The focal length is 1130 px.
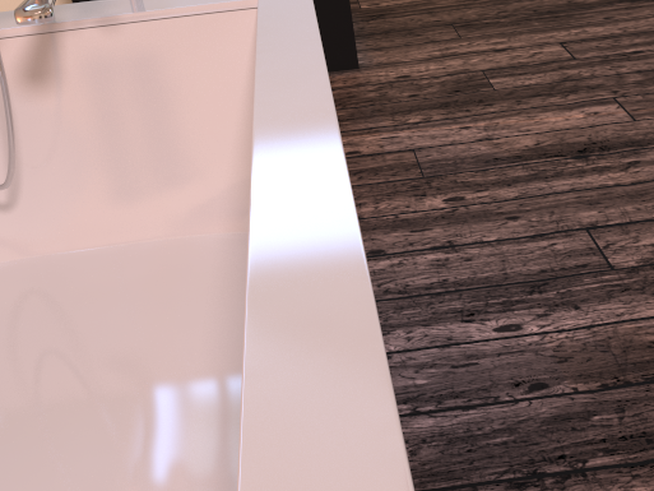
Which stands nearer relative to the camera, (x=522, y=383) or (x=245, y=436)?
(x=245, y=436)

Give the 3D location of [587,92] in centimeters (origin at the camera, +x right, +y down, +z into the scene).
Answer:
(76, -45, 327)

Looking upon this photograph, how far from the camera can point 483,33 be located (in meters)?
3.99

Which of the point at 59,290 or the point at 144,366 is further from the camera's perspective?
the point at 59,290

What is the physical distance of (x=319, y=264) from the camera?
912mm

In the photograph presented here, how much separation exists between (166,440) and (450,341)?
32.4 inches

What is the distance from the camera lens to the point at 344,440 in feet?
2.26

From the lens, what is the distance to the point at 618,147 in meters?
2.85

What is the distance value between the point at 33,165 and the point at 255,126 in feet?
2.55

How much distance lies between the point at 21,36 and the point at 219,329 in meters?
0.62

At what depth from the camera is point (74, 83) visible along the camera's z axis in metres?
1.88

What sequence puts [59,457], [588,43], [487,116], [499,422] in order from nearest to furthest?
[59,457] → [499,422] → [487,116] → [588,43]

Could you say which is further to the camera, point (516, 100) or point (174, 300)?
point (516, 100)

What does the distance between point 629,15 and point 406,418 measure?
2563mm

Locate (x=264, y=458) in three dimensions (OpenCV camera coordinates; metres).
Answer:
(-0.04, 0.13, 0.68)

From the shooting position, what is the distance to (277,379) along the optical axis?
0.76m

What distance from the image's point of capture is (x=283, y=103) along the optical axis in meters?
1.31

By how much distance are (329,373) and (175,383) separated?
77cm

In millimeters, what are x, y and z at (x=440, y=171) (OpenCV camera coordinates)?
(287, -187, 2846)

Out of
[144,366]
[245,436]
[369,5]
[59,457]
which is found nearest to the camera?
[245,436]

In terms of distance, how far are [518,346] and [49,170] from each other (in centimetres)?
87

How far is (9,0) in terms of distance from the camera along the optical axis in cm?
472

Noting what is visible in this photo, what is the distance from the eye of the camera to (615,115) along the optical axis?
10.1 feet
